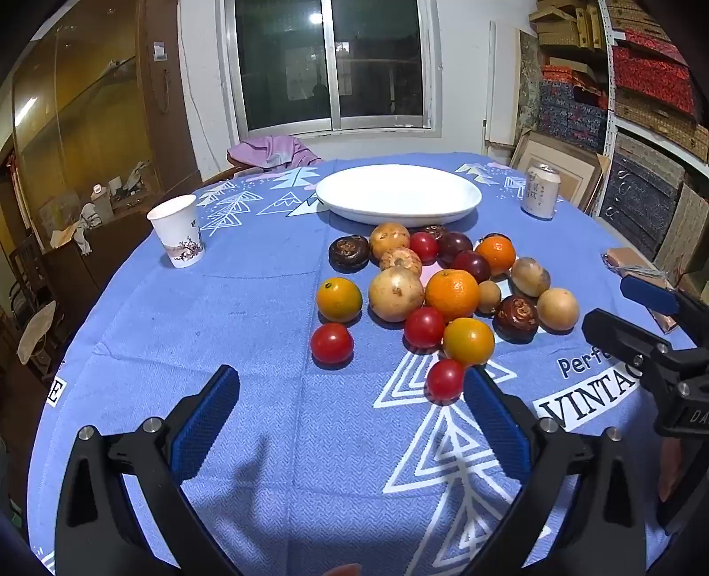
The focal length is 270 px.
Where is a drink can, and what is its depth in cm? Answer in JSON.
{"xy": [540, 196], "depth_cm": 35.6}
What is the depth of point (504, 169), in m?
0.575
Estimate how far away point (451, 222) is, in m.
0.335
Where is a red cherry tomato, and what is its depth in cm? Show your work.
Pixel: (424, 327)
Edges: (424, 307), (424, 348)
Size in pixels = 348 - 307 = 41 px
Actual size: about 3.1 cm
Distance = focal length * actual size / size in pixels = 270 * 3.1 / 41 = 20.4 cm
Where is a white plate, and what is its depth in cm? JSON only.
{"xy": [380, 192], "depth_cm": 44.9}
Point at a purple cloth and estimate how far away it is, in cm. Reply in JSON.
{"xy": [269, 153], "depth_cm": 105.3}
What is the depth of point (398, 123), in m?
1.362
